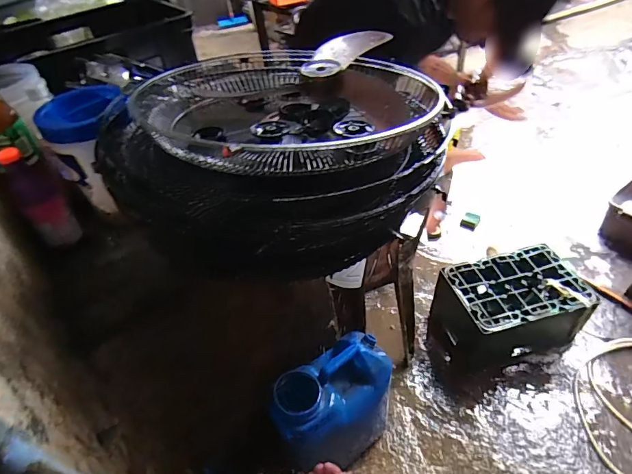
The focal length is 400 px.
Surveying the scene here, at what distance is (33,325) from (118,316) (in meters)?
0.148

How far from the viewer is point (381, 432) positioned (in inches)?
49.11

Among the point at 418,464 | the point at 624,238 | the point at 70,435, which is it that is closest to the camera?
the point at 70,435

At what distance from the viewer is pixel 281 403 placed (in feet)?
3.021

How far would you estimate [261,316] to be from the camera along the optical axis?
0.862 m

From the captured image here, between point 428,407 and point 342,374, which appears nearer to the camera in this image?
point 342,374

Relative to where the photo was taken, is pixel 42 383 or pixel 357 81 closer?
pixel 42 383

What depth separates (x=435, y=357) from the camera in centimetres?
142.0

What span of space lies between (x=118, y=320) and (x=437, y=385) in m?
1.079

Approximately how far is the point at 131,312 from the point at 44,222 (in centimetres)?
23.5

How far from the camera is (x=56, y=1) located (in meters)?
1.166

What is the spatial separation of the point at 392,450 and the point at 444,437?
17.2cm

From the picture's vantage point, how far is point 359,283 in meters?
1.157

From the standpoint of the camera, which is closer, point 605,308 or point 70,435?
point 70,435

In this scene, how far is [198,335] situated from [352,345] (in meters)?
0.418

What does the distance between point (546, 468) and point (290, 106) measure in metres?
1.224

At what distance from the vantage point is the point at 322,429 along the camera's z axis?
0.943 metres

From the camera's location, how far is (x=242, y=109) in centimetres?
65.8

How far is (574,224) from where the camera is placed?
7.085 ft

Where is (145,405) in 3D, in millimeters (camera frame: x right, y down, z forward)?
(-331, 326, 771)

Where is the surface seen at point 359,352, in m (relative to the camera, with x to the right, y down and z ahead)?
(0.110, 0.295, 1.017)

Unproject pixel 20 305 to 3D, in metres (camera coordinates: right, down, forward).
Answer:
(-0.386, 0.090, 0.519)

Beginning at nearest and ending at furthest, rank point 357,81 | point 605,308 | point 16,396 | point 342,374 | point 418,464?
point 16,396
point 357,81
point 342,374
point 418,464
point 605,308
